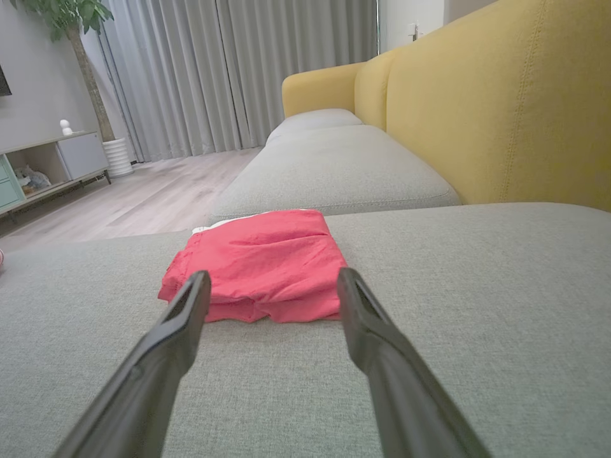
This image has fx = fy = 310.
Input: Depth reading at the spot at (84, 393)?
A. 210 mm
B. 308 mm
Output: A
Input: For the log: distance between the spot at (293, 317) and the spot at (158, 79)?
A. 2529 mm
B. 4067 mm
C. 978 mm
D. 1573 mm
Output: B
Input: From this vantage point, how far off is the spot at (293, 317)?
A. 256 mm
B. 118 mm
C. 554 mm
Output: A
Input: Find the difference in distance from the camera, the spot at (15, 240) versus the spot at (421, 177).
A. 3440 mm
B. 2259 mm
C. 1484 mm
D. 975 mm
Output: D
